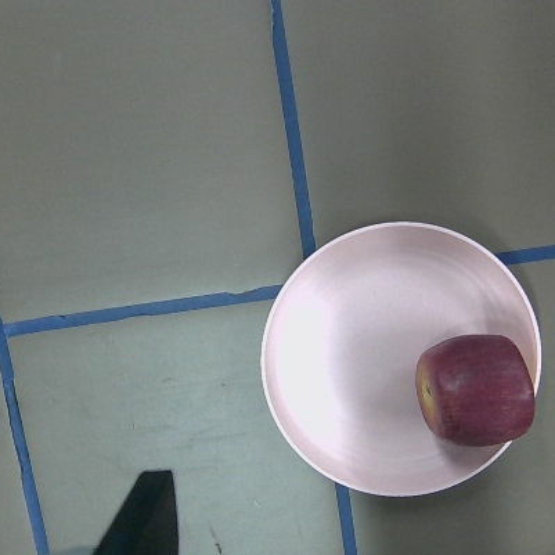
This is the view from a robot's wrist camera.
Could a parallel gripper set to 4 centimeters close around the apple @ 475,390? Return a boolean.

False

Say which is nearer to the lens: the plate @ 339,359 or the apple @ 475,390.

The apple is the nearer one.

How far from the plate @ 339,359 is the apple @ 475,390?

Estimated: 11.0 centimeters.

